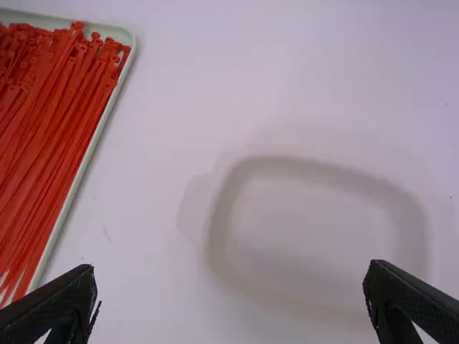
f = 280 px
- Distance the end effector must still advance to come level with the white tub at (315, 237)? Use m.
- 0.148 metres
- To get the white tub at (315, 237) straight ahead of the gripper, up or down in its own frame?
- down
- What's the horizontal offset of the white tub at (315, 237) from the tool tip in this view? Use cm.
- right by 8.1 centimetres
